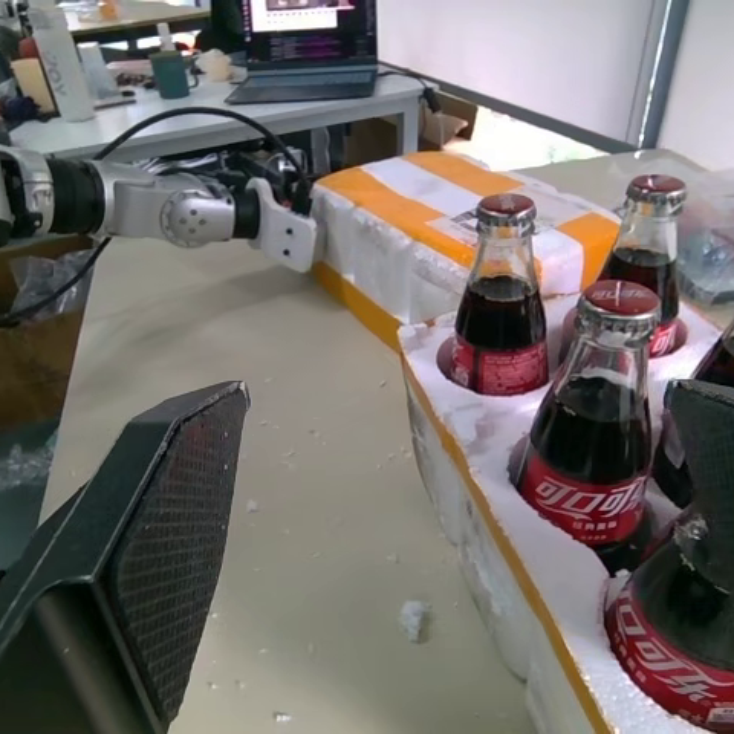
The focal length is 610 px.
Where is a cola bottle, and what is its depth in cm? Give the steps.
Position in the image: (499, 344)
Endpoints: (499, 194), (499, 395)
Span in pixels = 395 − 194 = 201 px
Actual span ≈ 9.9 cm
Distance from the camera = focal length × actual span ÷ span in pixels = 610 × 9.9 ÷ 201 = 30.0 cm
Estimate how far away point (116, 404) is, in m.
0.462
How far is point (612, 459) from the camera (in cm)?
22.9
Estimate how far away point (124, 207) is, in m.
0.469
